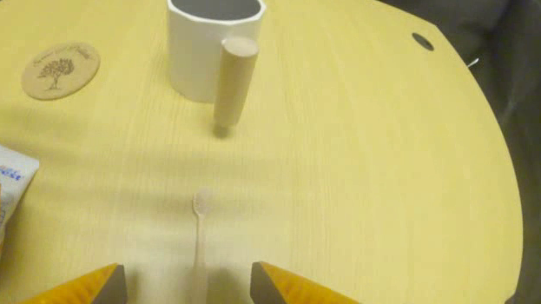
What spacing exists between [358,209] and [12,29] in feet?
1.615

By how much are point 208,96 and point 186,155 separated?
0.065 meters

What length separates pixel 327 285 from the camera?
0.644ft

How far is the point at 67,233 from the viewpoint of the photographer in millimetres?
156

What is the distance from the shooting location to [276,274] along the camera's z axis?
0.442ft

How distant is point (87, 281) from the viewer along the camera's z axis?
0.099 metres

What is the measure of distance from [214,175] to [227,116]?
0.052m

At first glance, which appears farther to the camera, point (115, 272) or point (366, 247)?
point (366, 247)

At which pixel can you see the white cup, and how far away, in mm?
(209, 44), 188 mm

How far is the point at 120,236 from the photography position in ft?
0.555

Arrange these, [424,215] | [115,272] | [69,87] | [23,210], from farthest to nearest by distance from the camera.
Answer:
[424,215], [69,87], [23,210], [115,272]

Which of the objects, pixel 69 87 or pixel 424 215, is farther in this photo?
pixel 424 215

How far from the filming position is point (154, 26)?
28.4 centimetres

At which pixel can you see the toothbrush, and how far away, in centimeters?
(197, 287), 16.9 centimeters

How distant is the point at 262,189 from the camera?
0.220 metres

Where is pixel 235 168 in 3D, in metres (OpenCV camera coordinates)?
(-0.027, 0.015, 0.222)

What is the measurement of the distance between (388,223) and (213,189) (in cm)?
16.5

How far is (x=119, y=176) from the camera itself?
0.190m

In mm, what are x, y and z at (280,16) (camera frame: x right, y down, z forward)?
(25, -216, 356)
